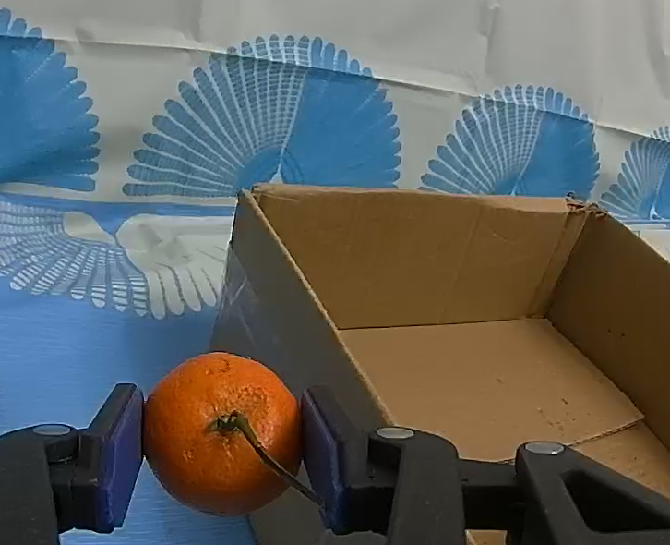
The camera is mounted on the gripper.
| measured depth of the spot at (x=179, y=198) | 0.592 m |
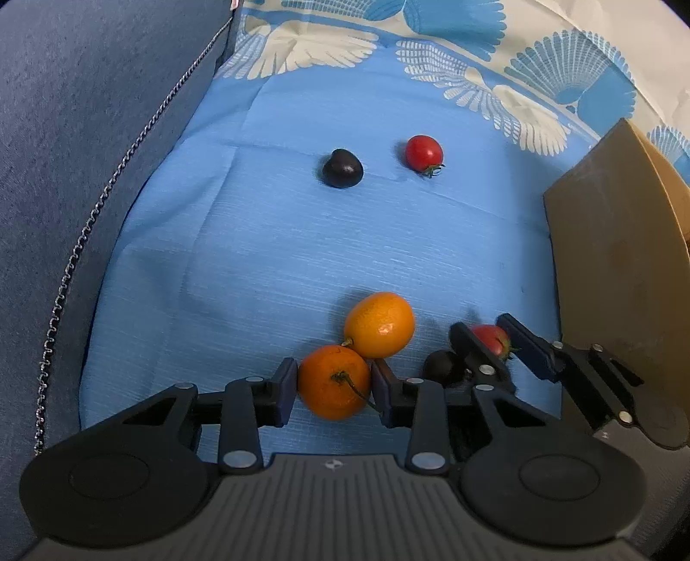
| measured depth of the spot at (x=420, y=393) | 0.094 m |
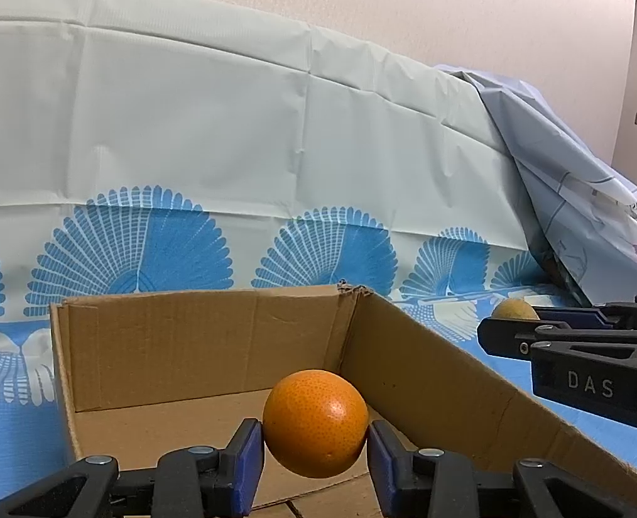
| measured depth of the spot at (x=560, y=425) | 0.274 m |
